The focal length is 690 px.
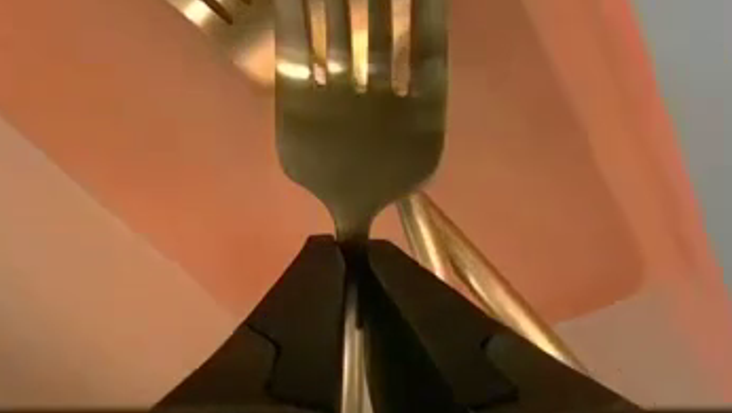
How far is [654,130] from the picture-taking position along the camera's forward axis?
0.494 ft

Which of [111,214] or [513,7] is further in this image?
[111,214]

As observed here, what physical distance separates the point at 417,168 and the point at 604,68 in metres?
0.055

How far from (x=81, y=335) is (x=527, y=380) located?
169mm

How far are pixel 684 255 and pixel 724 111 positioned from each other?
47 millimetres

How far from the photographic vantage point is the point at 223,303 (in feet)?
0.630

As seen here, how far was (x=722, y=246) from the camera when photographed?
18.1 centimetres

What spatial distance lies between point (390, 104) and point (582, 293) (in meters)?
0.113

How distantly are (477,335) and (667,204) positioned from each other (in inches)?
4.36

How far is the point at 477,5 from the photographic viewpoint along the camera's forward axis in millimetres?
125

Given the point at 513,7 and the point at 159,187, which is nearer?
the point at 513,7

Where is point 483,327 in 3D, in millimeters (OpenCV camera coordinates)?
(12, 13, 78)

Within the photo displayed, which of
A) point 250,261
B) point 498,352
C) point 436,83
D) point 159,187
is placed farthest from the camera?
point 250,261

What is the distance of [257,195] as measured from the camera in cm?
15.9

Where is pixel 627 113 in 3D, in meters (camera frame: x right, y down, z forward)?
(0.053, -0.020, 0.147)

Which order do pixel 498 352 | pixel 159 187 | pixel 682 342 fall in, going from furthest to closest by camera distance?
pixel 682 342 → pixel 159 187 → pixel 498 352

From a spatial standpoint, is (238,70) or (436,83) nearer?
(436,83)

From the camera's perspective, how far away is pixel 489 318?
0.080 m

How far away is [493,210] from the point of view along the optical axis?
0.168m

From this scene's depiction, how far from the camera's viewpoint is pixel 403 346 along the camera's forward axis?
7.9cm

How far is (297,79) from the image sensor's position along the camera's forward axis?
10.1 cm

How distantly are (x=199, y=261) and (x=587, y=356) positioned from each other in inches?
4.74

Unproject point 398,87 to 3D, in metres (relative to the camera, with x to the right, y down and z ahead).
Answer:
(0.005, -0.018, 0.103)
